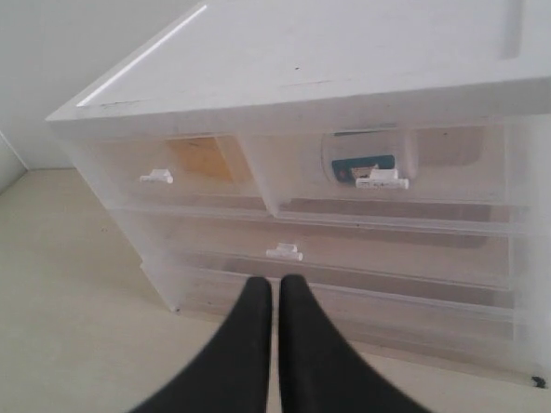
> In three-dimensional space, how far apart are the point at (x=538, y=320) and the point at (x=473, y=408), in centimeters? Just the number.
7.8
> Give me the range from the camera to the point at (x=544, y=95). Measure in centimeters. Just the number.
19.4
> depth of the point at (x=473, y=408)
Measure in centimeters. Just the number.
32.9
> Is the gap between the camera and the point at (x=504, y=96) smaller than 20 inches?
Yes
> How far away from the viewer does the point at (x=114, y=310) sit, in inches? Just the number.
20.9
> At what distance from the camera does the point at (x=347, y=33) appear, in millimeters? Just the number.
304
